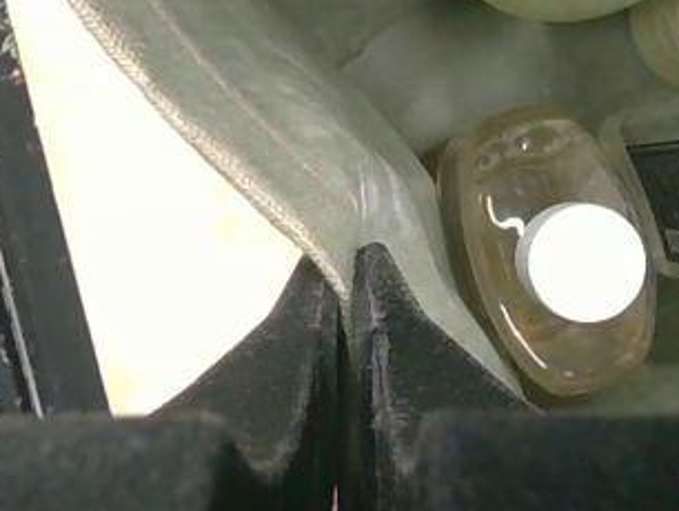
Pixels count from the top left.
Of the spot at (67, 147) and the spot at (482, 314), the one in front from the camera's view is the spot at (482, 314).
The real-world distance between the spot at (300, 394) and the spot at (482, 314) is approximately 7.4 inches.
Looking at the spot at (160, 332) and the spot at (300, 394), the camera sits closer to the spot at (300, 394).
